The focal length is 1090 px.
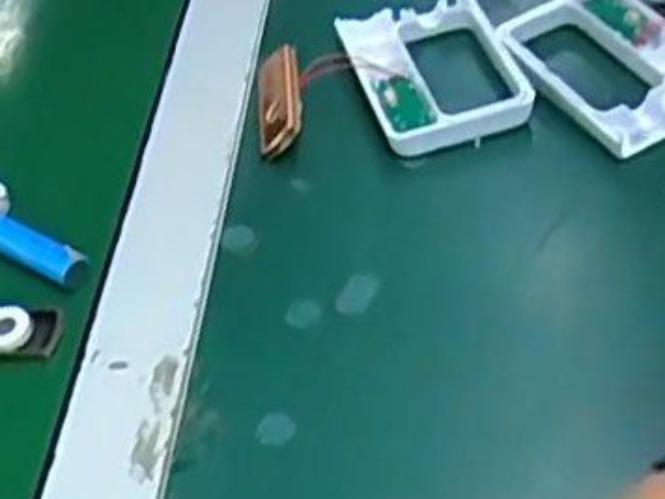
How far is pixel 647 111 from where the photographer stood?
459 millimetres

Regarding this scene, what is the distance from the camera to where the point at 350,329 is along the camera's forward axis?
0.416 m

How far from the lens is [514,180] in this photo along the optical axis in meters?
0.464

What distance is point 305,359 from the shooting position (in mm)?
407

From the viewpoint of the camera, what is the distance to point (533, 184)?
462mm

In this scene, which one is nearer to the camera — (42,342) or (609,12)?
(42,342)

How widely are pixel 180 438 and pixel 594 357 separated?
0.501ft

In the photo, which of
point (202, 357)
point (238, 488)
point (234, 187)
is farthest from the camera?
point (234, 187)

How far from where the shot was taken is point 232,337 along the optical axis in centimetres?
42.0

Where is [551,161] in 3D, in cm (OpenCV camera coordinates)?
(9.6, -3.8, 47.0)

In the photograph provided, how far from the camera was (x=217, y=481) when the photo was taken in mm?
378

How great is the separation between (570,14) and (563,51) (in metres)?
0.021

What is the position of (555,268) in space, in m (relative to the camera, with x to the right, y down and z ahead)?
(0.089, 0.008, 0.431)

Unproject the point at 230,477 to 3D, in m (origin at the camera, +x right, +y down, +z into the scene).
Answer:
(-0.034, 0.078, 0.378)

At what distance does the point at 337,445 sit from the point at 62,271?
143mm

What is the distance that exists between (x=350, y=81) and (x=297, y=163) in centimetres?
4.9

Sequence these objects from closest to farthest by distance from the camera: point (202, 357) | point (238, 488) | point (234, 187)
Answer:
point (238, 488), point (202, 357), point (234, 187)

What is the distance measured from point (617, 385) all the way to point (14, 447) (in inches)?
8.80

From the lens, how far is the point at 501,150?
476 millimetres

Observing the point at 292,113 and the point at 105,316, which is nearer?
the point at 105,316

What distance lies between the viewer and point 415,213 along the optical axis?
454 millimetres

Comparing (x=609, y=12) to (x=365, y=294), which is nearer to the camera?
(x=365, y=294)

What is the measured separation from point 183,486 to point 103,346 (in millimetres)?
72
